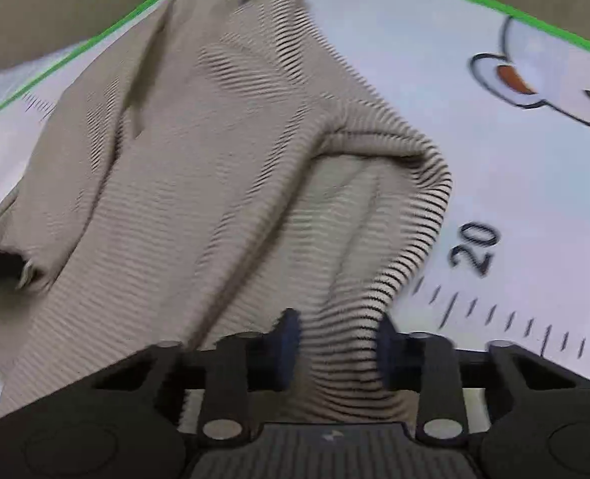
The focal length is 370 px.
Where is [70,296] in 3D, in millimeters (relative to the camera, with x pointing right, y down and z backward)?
(-101, 26, -144)

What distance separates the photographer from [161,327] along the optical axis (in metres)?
0.13

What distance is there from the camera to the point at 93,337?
0.14 metres

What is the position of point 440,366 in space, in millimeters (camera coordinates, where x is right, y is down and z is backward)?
(31, 28, -74)

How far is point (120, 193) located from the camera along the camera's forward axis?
16.5 cm

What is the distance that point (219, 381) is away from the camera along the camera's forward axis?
7.2 centimetres

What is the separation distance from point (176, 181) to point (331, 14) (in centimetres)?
22.7

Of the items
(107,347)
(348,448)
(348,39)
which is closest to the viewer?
(348,448)

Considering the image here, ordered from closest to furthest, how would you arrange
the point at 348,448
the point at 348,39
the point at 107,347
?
the point at 348,448
the point at 107,347
the point at 348,39

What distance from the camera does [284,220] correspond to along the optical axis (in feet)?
0.48

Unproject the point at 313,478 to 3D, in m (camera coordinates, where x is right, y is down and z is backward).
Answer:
(0.002, 0.033, -0.044)

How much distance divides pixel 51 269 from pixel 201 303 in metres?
0.09

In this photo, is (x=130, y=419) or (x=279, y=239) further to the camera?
(x=279, y=239)

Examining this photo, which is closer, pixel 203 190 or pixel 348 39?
pixel 203 190

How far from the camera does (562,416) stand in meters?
0.05

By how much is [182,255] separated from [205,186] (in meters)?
0.03

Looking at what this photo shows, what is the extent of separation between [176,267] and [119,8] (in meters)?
0.36

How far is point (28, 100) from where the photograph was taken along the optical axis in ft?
1.15

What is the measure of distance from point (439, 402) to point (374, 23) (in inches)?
12.34

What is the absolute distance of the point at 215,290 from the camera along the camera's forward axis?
0.13 metres

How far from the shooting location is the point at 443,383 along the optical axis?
6.7 centimetres

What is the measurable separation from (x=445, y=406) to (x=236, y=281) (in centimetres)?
9.1
